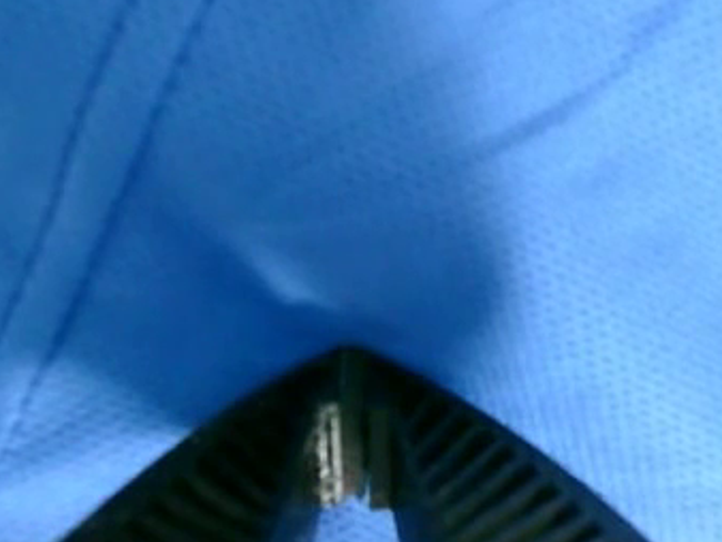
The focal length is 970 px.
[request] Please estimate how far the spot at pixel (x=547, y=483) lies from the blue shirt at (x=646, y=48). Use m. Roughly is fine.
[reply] Straight line: 0.06m.
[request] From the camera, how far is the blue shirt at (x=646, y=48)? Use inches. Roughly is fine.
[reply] I'd estimate 5in.
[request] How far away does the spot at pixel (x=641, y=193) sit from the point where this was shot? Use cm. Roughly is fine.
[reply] Estimated at 13cm.
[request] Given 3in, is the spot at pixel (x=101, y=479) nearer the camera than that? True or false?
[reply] False.
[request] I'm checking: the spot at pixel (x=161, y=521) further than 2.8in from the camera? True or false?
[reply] True.
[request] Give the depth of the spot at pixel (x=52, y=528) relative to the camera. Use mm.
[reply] I'd say 137mm.
